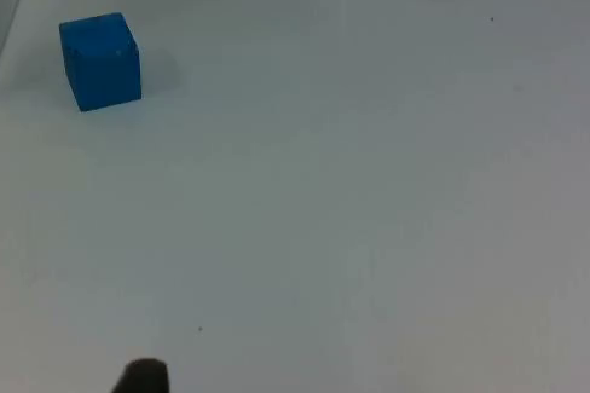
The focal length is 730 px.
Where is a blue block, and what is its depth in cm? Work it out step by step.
Pixel: (99, 46)
Edge pixels: (93, 17), (110, 104)
Size in pixels = sqrt((110 - 93)**2 + (104 - 17)**2) = 89 px
Real size ~ 6.5 cm
Distance from the camera = focal length * real size / size in pixels = 730 * 6.5 / 89 = 53.3 cm
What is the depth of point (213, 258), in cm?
46.7
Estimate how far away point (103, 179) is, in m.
0.51
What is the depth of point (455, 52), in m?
0.61
